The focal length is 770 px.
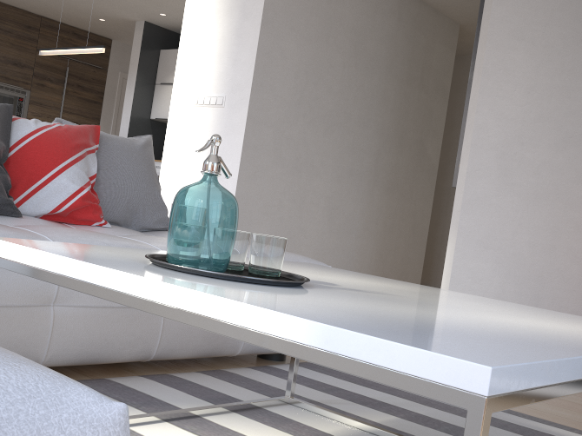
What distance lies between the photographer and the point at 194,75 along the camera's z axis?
5.27 metres

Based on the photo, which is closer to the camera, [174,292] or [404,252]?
[174,292]

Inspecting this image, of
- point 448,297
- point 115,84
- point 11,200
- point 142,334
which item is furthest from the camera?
point 115,84

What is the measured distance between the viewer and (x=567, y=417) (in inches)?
113

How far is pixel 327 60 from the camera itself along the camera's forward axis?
18.0 feet

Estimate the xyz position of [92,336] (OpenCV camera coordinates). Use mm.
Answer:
(-580, 346, 2226)

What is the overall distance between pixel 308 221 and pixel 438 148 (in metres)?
1.88

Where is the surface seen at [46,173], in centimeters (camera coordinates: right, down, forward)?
(-89, -16, 276)

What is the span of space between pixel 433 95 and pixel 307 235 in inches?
77.9

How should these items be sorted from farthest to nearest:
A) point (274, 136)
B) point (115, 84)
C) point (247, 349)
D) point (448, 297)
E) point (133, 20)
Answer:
point (115, 84)
point (133, 20)
point (274, 136)
point (247, 349)
point (448, 297)

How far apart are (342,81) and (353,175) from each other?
729 mm

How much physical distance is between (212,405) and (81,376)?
0.44m

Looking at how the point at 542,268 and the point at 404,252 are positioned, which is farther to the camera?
the point at 404,252

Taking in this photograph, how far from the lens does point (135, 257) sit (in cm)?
157

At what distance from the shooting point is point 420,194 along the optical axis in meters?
6.73

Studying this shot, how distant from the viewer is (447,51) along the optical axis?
6799mm

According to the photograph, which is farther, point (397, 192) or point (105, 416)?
point (397, 192)

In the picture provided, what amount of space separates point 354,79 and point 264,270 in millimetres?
4395

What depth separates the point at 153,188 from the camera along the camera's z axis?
3.23 m

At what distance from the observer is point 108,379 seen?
2.31 meters

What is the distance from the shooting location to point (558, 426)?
264 cm

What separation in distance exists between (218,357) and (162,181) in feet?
8.57

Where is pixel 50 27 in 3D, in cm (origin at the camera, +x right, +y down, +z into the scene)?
(-287, -228, 909)
